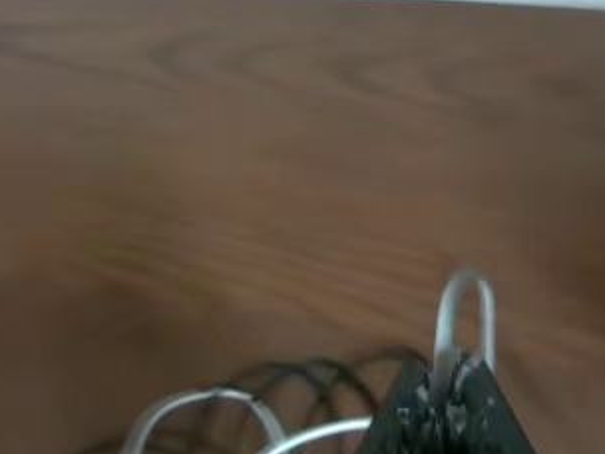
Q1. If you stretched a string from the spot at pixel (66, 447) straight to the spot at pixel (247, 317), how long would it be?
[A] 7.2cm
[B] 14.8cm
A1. B

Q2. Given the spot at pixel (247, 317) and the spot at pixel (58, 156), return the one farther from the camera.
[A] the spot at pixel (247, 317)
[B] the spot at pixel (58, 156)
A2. B

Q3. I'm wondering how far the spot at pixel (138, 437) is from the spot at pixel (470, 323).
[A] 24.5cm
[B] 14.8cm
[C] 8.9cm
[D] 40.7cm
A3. A

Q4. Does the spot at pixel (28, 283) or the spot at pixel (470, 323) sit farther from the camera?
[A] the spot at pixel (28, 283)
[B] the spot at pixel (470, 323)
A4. A

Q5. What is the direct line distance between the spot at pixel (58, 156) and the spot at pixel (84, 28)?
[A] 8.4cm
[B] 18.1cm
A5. B

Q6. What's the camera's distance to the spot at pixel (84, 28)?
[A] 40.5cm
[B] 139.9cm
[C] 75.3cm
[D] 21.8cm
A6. C

